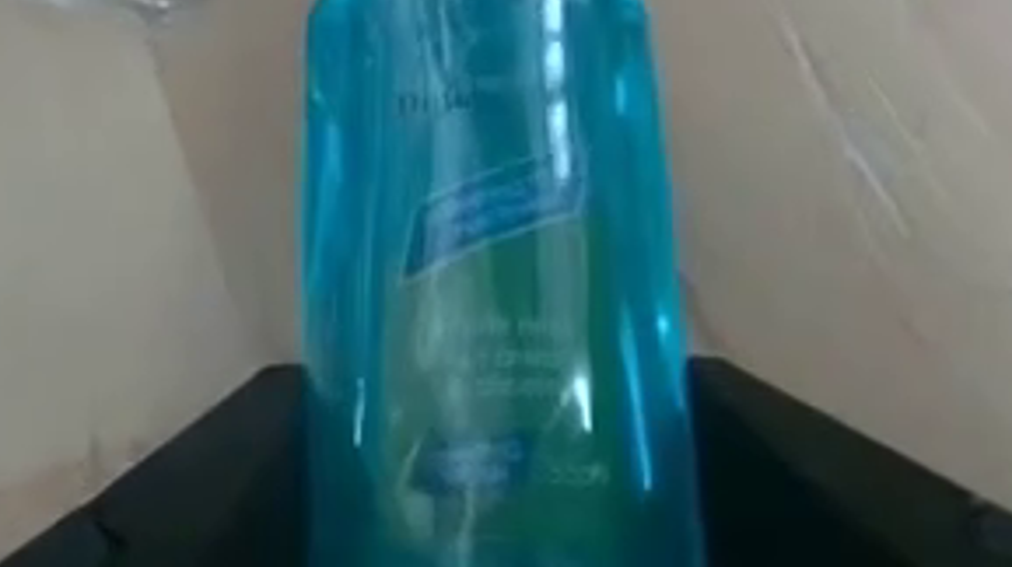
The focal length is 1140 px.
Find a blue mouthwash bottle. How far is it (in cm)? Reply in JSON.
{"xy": [506, 533], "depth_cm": 8.7}
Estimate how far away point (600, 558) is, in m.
0.088
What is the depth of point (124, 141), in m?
0.126
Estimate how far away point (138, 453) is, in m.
0.112
